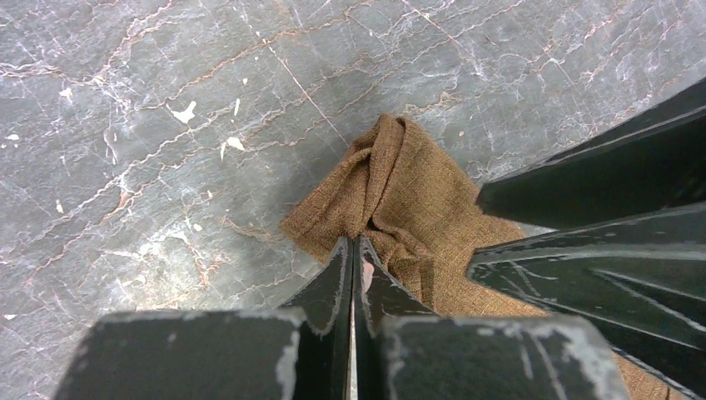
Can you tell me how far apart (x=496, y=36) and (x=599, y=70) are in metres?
0.08

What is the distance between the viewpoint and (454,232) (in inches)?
7.05

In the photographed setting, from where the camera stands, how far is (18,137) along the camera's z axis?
0.473 feet

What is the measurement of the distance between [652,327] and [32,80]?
0.783 ft

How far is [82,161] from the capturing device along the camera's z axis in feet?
0.49

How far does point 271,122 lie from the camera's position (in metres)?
0.17

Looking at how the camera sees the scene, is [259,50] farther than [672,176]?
Yes

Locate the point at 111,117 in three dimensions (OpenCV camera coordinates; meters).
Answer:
(-0.107, -0.036, 0.154)

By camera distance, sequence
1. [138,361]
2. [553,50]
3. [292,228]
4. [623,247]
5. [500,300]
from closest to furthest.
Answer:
[138,361] < [623,247] < [292,228] < [500,300] < [553,50]

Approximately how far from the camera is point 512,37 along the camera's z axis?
0.22 m

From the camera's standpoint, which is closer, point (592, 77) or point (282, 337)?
point (282, 337)

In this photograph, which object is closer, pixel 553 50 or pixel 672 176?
pixel 672 176

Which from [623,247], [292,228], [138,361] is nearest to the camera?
[138,361]

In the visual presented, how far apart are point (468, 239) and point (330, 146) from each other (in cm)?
8.4

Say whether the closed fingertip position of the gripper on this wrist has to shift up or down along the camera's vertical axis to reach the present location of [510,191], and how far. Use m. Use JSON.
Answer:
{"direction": "up", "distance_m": 0.022}

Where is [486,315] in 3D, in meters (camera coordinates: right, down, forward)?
(0.069, 0.062, 0.194)

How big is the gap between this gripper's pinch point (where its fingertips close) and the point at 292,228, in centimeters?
2.7

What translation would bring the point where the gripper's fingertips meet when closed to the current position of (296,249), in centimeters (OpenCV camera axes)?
(-2.8, 0.5, 2.7)

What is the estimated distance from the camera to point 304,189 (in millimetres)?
178

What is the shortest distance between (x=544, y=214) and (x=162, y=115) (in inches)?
6.48

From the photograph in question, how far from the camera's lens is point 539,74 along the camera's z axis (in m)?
0.22

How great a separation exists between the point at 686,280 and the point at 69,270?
210 mm

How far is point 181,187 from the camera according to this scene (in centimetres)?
16.1

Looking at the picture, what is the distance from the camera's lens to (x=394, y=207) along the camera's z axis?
16.3 centimetres

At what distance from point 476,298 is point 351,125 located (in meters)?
0.11

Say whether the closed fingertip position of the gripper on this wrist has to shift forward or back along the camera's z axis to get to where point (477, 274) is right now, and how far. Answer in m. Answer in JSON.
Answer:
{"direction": "back", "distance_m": 0.029}

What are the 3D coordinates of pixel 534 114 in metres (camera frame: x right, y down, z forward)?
(0.108, -0.054, 0.221)
